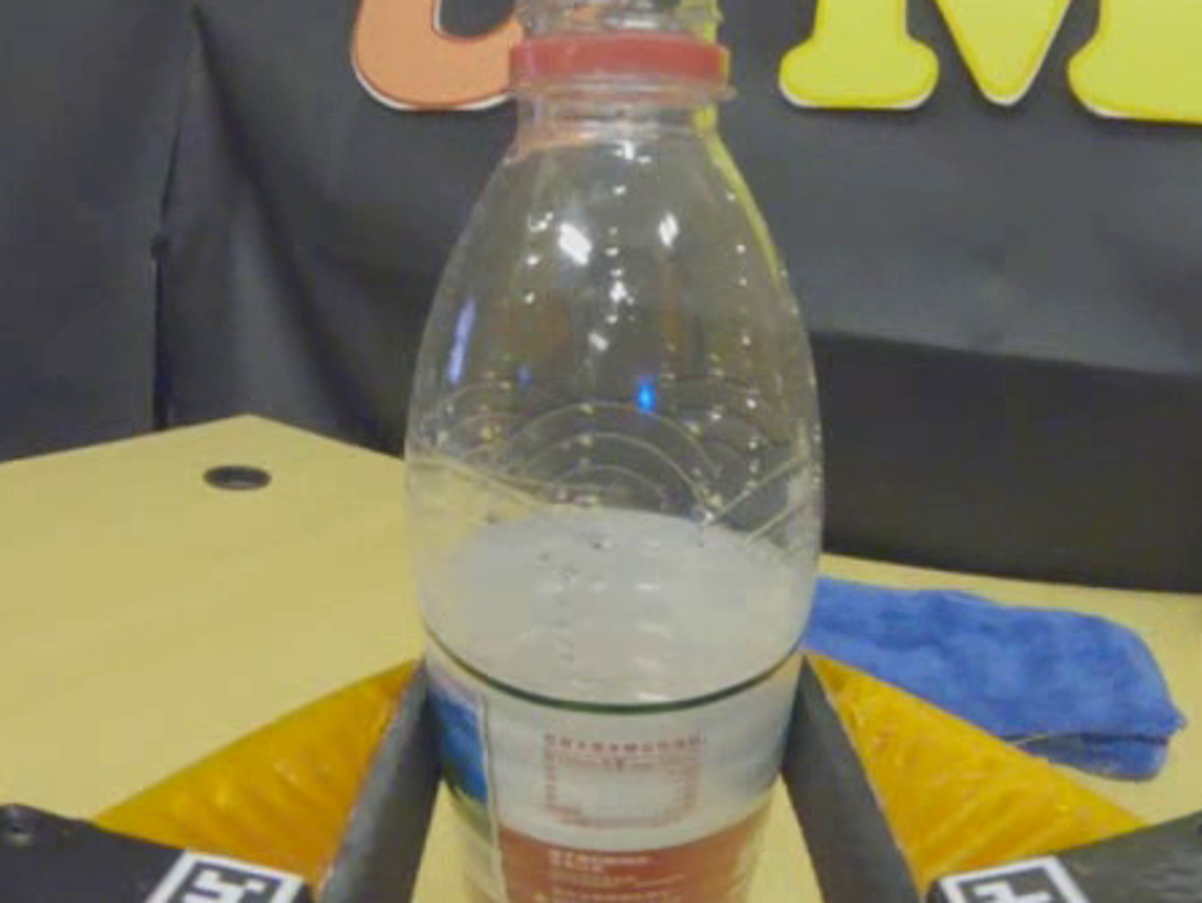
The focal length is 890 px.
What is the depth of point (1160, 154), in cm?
48.6
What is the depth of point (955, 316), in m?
0.566
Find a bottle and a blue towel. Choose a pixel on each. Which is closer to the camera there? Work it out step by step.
Bottle: pixel (610, 446), depth ≈ 11.0 cm
Blue towel: pixel (1041, 675), depth ≈ 35.0 cm
Depths: 11.0 < 35.0
Closer to the camera: bottle
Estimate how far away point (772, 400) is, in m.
0.116
